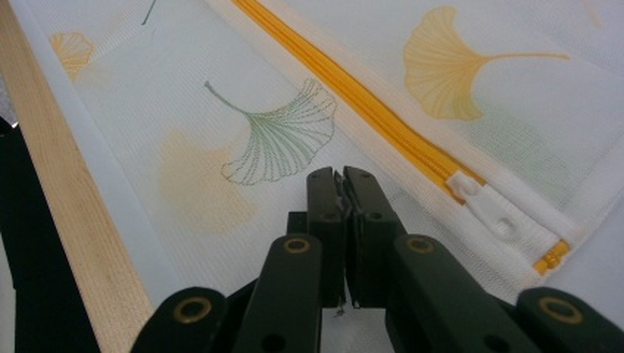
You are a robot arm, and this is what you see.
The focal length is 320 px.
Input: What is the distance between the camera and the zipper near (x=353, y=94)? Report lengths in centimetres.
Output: 12.5
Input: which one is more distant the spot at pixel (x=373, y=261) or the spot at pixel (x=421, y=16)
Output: spot at pixel (x=421, y=16)
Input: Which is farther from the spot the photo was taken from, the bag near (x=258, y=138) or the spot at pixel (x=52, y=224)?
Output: spot at pixel (x=52, y=224)
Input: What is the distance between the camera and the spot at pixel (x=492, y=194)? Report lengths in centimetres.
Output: 10.1
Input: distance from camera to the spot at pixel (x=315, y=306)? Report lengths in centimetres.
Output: 5.2
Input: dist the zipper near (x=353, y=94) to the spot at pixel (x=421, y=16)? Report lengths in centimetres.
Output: 5.1
